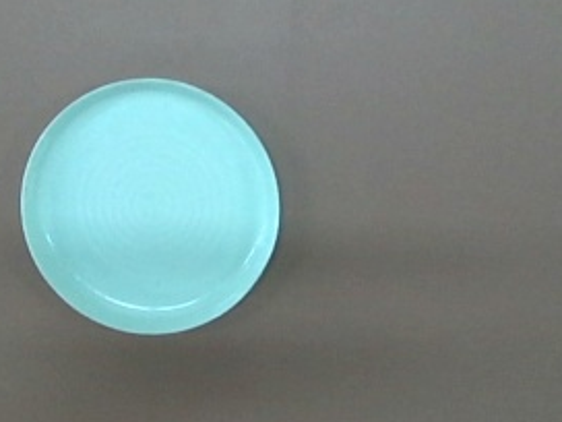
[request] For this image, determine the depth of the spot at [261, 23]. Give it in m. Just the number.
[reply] 0.567
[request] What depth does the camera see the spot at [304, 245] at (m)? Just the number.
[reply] 0.598
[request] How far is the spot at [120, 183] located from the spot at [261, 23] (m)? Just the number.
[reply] 0.153
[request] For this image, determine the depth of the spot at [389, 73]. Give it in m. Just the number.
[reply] 0.578
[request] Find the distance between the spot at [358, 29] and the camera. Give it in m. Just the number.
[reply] 0.571
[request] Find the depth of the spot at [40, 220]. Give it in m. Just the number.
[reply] 0.580
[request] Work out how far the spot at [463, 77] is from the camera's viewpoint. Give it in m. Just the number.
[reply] 0.581
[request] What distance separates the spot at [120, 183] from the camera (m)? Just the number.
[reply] 0.580
